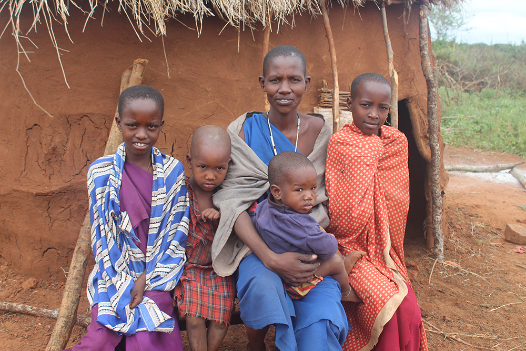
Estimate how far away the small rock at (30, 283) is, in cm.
339.5
